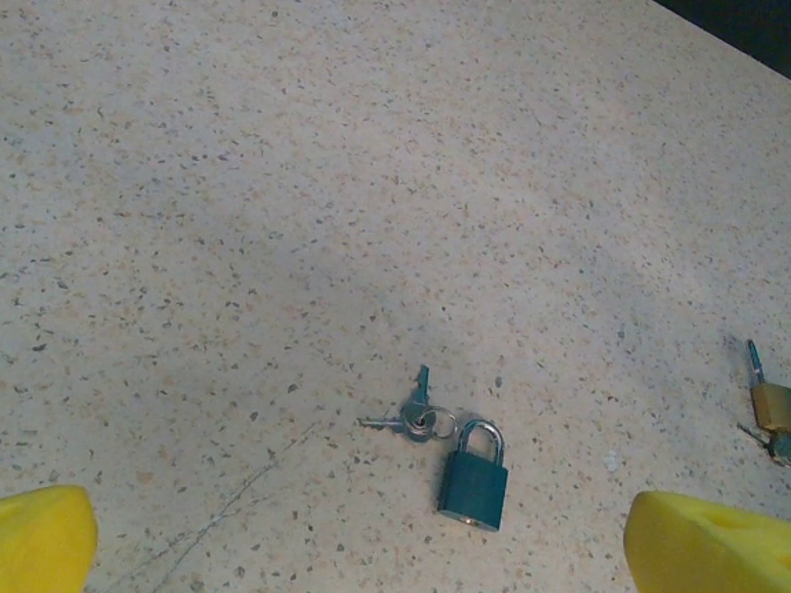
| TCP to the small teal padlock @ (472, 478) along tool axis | 4 in |
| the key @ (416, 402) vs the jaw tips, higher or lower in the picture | higher |
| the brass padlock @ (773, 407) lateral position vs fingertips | 9 in to the right |
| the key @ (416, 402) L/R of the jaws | right |
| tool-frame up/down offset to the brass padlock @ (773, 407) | 4 in down |
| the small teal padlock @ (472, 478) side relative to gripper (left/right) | right |
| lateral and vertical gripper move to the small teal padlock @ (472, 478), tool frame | 2 in to the right; 3 in down |
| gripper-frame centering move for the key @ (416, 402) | 1 in to the right; 2 in down |
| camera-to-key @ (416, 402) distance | 9 in |
